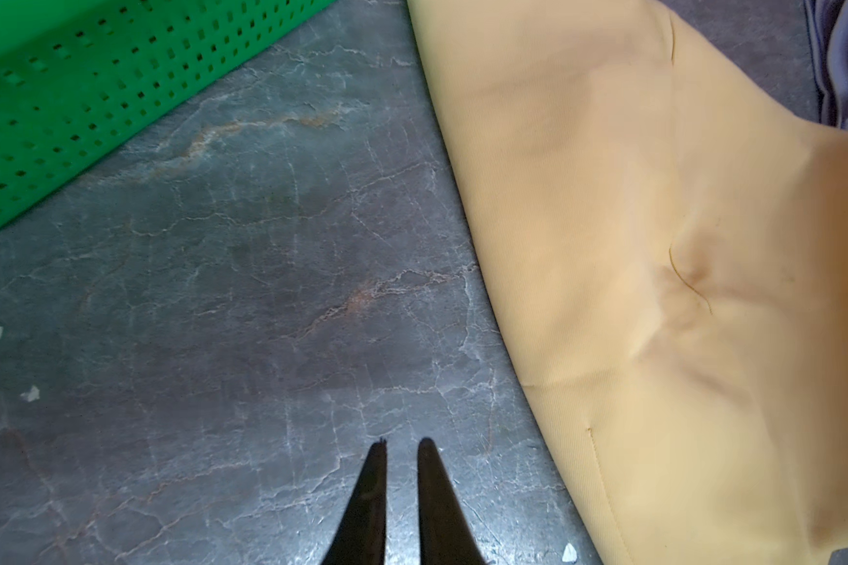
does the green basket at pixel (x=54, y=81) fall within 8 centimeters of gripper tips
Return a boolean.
False
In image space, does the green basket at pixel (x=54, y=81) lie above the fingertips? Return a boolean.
True
